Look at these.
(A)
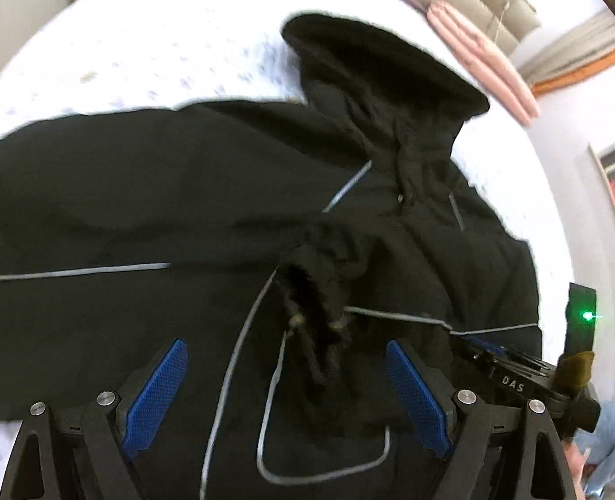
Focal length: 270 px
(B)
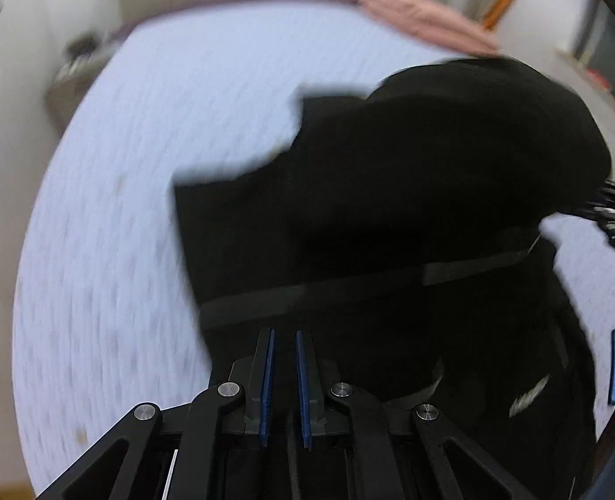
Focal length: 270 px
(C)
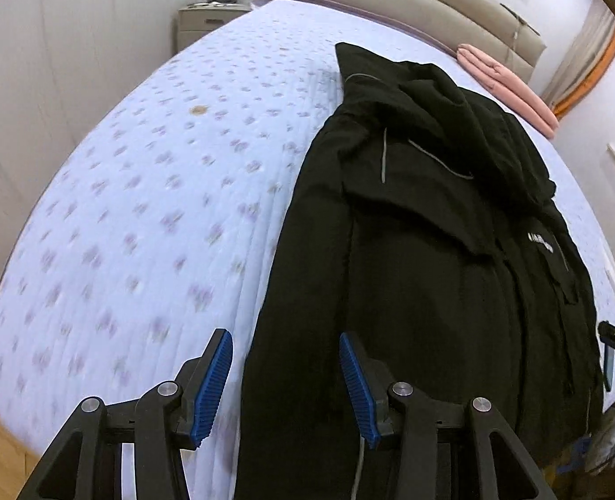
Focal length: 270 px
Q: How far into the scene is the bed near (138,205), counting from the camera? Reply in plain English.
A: The bed near (138,205) sits 18.6 centimeters from the camera.
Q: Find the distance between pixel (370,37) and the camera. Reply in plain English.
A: In this image, the depth of pixel (370,37) is roughly 75.8 centimeters.
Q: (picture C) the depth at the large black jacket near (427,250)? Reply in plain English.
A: The estimated depth of the large black jacket near (427,250) from the camera is 19.2 centimeters.
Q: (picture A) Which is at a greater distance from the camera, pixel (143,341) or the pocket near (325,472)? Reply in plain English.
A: Between pixel (143,341) and the pocket near (325,472), the object deeper in the scene is the pocket near (325,472).
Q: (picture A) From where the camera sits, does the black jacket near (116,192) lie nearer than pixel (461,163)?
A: Yes
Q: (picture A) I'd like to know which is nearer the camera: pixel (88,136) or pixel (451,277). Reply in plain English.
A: Between pixel (451,277) and pixel (88,136), the nearer to the camera turns out to be pixel (88,136).
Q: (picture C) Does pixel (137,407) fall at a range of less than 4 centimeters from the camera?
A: No
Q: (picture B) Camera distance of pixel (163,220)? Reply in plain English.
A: From where the picture was taken, pixel (163,220) is about 27.1 centimeters away.
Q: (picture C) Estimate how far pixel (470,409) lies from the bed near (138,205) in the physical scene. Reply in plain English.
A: The segment joining the bed near (138,205) and pixel (470,409) has a length of 23.7 centimeters.
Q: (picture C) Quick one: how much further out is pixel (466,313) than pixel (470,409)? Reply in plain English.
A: Pixel (466,313) sits deeper in the scene than pixel (470,409), by 11.5 centimeters.
